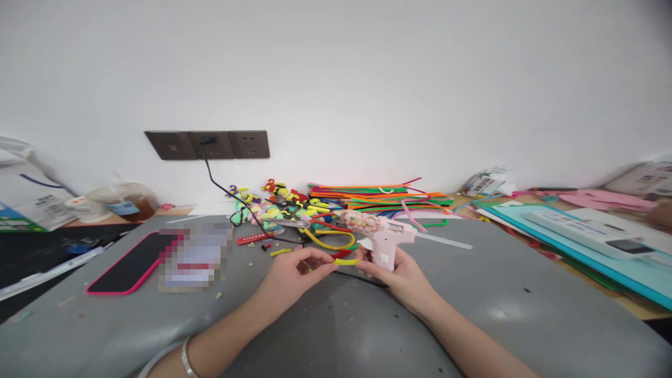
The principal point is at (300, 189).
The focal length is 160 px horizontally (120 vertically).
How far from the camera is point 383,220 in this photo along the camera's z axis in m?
0.227

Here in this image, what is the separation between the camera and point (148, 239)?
346mm

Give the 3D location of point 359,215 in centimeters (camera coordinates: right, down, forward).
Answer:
(8.4, 4.9, 23.5)

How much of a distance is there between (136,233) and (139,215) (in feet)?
0.306

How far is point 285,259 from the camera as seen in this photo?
225 mm

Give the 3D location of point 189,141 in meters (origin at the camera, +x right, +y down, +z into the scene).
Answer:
(-0.247, -0.143, 0.363)

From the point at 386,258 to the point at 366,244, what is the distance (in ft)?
0.104

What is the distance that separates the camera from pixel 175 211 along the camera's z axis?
1.600 feet

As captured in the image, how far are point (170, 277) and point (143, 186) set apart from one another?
1.125 ft

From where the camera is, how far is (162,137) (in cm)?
35.5

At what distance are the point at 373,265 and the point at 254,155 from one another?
0.372 m

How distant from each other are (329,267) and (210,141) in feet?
1.267

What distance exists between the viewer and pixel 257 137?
36.9cm

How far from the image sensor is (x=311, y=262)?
0.872 ft

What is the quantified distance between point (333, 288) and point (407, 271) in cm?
11.8

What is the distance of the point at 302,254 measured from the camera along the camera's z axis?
9.32 inches

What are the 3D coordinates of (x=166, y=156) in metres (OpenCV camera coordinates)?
(-0.312, -0.104, 0.381)

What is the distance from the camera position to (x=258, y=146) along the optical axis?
387 mm
